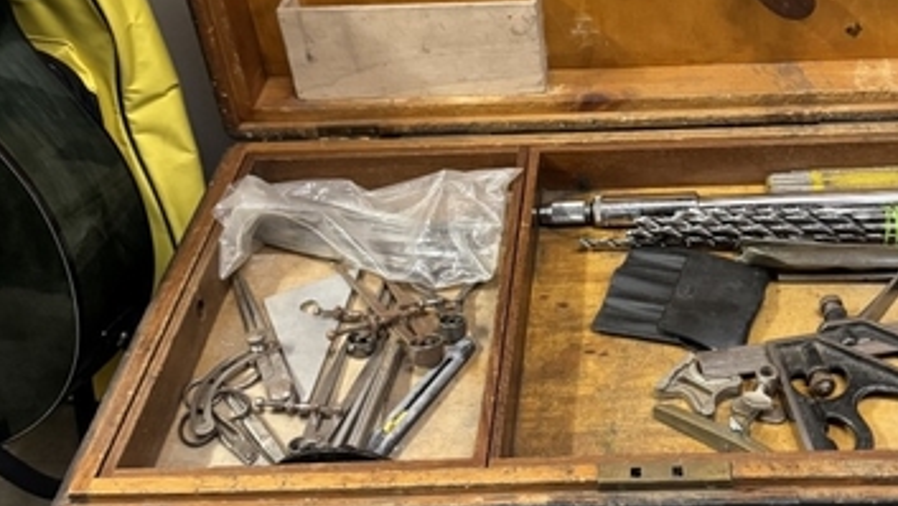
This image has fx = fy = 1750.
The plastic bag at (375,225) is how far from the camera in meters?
1.23
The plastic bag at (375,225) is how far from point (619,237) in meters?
0.17
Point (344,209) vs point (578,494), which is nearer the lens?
point (578,494)
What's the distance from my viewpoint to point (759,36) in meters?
1.26
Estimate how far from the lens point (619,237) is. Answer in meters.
1.23
